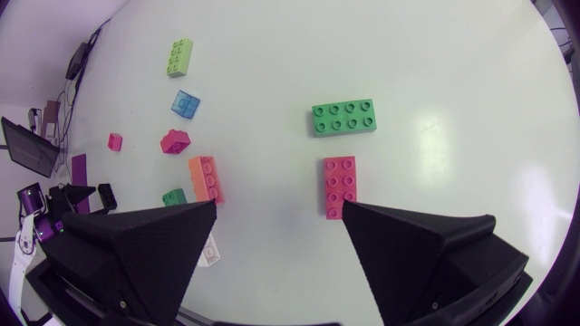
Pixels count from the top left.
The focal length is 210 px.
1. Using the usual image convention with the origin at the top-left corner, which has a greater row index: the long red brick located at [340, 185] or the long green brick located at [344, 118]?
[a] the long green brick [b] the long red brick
b
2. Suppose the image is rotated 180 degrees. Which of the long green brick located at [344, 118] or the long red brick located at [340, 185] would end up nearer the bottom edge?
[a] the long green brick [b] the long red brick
a
